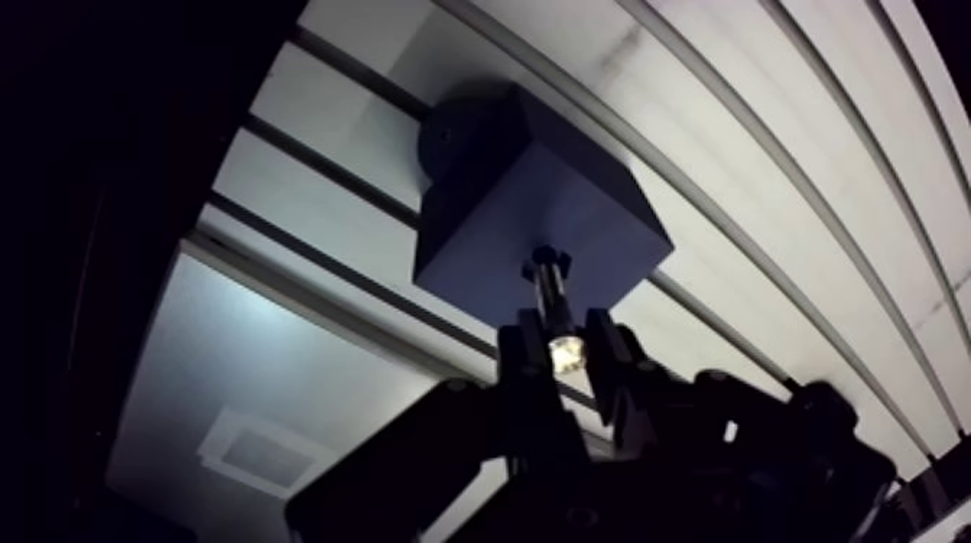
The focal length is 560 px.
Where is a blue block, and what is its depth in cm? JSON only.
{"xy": [531, 189], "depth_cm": 19.2}
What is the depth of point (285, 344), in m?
0.32
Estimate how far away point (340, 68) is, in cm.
23.6
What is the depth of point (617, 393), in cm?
13.9
